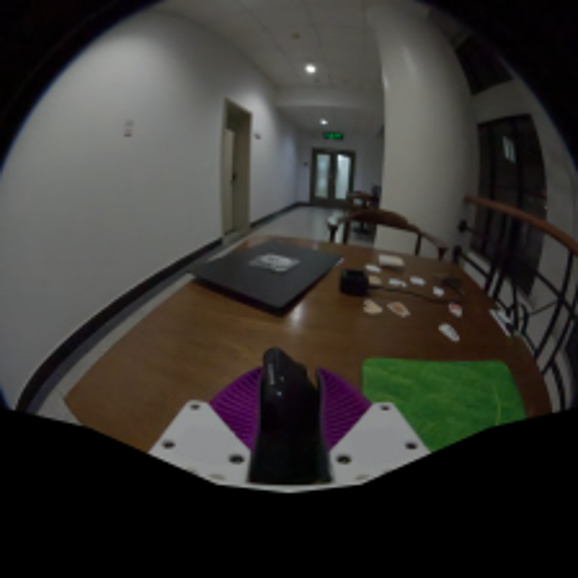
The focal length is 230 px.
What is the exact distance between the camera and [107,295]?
4.356ft

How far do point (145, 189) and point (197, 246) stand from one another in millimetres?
1073

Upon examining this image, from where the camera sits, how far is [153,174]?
1.516 m

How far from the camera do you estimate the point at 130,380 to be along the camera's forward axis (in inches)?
7.55

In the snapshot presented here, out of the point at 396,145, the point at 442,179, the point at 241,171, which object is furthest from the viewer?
the point at 241,171

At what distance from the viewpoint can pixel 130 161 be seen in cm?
120.5

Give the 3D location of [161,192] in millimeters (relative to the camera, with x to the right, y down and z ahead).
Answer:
(-1178, -882, 1694)

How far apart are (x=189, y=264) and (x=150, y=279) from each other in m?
0.632

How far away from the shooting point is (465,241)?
1.272 m

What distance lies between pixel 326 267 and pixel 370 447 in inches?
17.64

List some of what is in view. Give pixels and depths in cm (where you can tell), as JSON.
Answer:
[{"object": "railing", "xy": [504, 246]}, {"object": "green cloth", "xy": [445, 388], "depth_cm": 19.8}, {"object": "wooden table", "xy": [194, 336], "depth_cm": 27.7}, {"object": "black mouse", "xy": [282, 408], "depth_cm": 10.8}, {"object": "dark rectangular mat", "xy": [279, 264], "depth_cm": 48.0}]

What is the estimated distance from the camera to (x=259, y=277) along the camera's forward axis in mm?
421

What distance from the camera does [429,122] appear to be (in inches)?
37.43

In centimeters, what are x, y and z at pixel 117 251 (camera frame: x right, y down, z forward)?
(-135.4, -28.9, 137.2)

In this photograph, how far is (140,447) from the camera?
0.124m

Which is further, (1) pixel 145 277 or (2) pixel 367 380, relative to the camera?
(1) pixel 145 277

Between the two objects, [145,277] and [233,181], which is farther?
[233,181]

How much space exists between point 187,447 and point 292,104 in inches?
197.03
